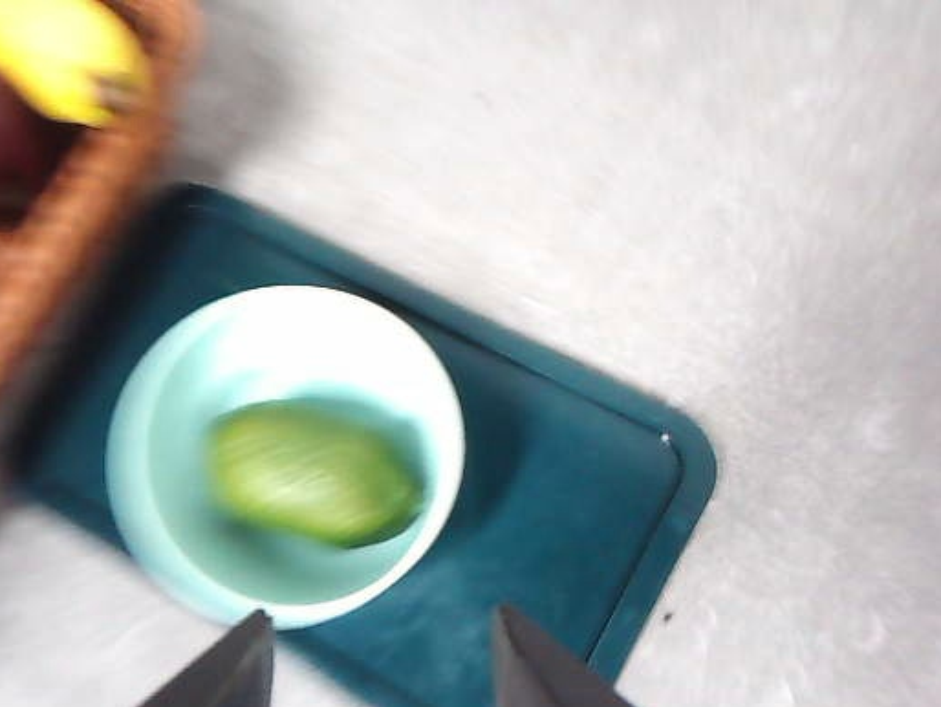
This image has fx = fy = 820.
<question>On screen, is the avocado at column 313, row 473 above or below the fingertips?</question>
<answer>Above.</answer>
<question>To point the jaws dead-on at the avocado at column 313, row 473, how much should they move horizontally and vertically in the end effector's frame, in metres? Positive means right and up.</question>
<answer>(-0.02, -0.04)</answer>
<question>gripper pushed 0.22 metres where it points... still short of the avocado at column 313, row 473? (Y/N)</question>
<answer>N.</answer>
